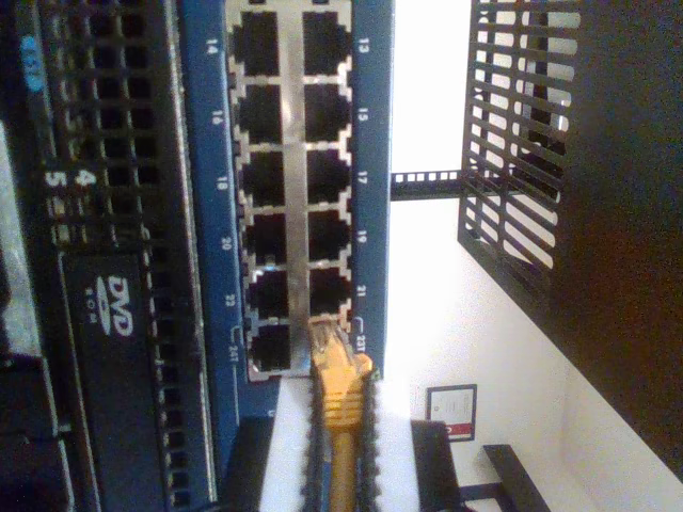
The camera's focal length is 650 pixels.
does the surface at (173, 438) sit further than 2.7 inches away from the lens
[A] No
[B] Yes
[B] Yes
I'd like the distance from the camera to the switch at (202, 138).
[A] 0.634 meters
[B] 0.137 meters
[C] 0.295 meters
[B] 0.137 meters
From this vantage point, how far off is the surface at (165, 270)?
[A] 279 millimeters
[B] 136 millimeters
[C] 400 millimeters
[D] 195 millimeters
[B] 136 millimeters
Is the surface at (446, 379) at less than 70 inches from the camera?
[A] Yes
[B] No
[B] No
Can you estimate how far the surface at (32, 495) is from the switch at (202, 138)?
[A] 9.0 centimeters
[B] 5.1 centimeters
[A] 9.0 centimeters
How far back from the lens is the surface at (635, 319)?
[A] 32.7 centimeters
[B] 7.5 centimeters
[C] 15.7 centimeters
[A] 32.7 centimeters
